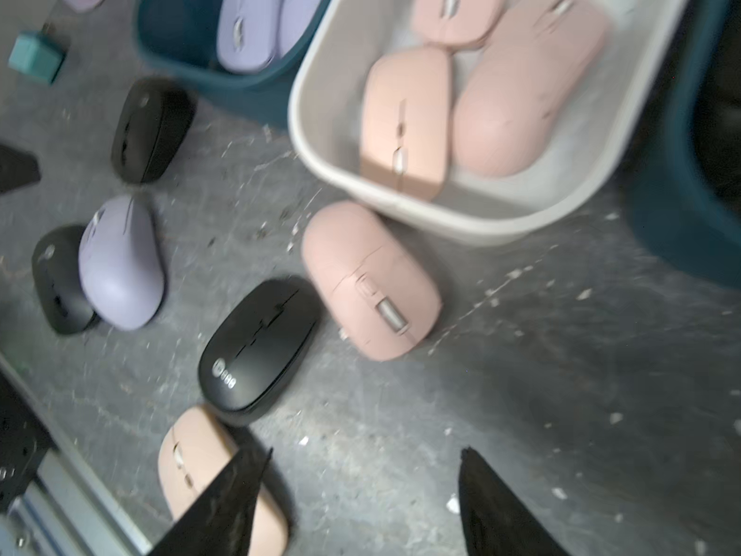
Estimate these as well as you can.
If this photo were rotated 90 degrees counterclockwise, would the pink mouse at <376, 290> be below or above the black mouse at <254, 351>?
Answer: above
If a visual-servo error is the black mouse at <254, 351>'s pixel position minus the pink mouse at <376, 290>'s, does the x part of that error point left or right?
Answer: left
